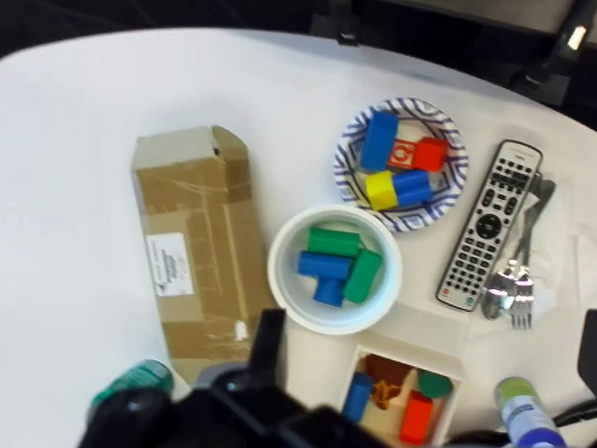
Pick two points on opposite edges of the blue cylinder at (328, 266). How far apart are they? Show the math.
Real size ~ 6.3 cm
Edges: (299, 262), (350, 270)
Apparent size = sqrt((350 - 299)**2 + (270 - 262)**2) = 52 px
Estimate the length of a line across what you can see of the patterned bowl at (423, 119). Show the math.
Real size ~ 15.3 cm
Edges: (345, 126), (457, 196)
Apparent size = sqrt((457 - 345)**2 + (196 - 126)**2) = 132 px
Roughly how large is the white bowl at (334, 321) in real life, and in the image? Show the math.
Real size ~ 15.7 cm
Edges: (267, 270), (401, 270)
Apparent size = 401 - 267 = 134 px
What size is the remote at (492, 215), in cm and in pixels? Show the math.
Real size ~ 20.7 cm
Edges: (454, 307), (524, 143)
Apparent size = sqrt((524 - 454)**2 + (307 - 143)**2) = 178 px
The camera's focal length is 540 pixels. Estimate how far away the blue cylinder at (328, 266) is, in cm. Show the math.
Depth = focal length * real size / apparent size = 540 * 6.3 / 52 = 65.4 cm
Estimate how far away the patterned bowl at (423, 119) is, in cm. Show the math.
Depth = focal length * real size / apparent size = 540 * 15.3 / 132 = 62.6 cm
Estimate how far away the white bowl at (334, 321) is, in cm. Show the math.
Depth = focal length * real size / apparent size = 540 * 15.7 / 134 = 63.3 cm
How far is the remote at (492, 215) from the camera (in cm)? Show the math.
Depth = focal length * real size / apparent size = 540 * 20.7 / 178 = 62.8 cm
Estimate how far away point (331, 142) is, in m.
0.66
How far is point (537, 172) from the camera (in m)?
0.63
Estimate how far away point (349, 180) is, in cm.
64.6
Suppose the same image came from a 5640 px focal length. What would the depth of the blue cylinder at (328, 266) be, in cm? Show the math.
Depth = focal length * real size / apparent size = 5640 * 6.3 / 52 = 683.3 cm
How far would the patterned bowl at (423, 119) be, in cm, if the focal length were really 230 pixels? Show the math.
Depth = focal length * real size / apparent size = 230 * 15.3 / 132 = 26.7 cm
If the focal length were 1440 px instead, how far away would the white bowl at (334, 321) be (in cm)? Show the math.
Depth = focal length * real size / apparent size = 1440 * 15.7 / 134 = 168.7 cm
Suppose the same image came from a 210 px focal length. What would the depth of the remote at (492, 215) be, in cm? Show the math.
Depth = focal length * real size / apparent size = 210 * 20.7 / 178 = 24.4 cm
